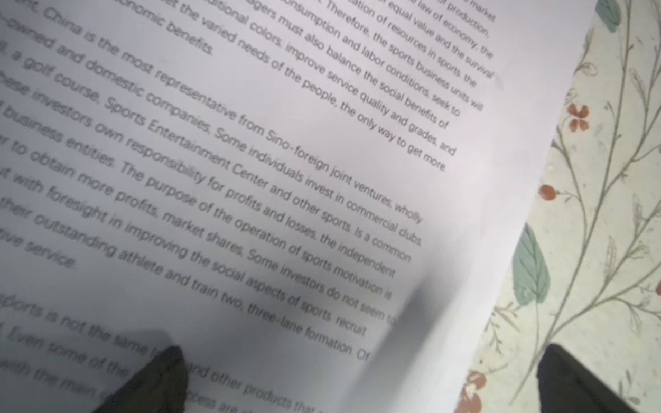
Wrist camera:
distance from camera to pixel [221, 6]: 4.1 in
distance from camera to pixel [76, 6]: 3.8 in
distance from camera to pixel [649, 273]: 5.7 in
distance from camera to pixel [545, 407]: 3.6 in
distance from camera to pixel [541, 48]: 5.0 in
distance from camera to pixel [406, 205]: 4.7 in
